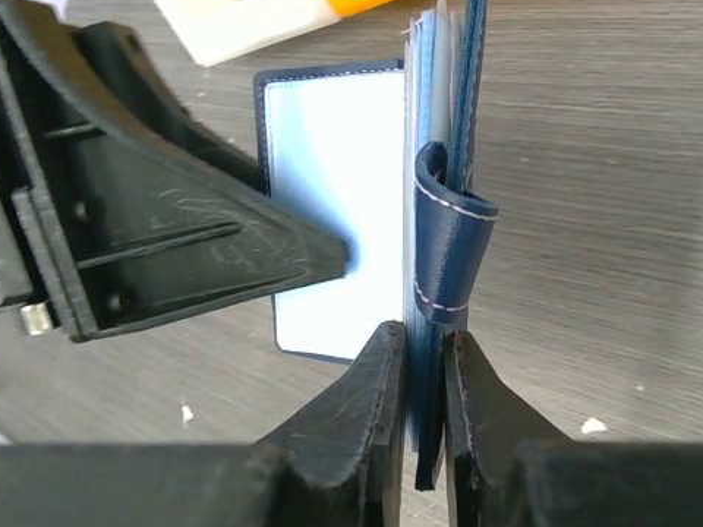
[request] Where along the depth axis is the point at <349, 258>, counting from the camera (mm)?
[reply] Approx. 211mm.
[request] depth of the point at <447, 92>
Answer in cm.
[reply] Approx. 12.5cm.
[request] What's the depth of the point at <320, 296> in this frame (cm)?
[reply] Approx. 22.2cm.
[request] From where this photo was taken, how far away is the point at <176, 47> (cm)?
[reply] Approx. 51.5cm.
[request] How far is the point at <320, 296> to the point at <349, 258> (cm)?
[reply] Approx. 2.0cm.
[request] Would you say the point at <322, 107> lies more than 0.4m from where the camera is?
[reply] No.
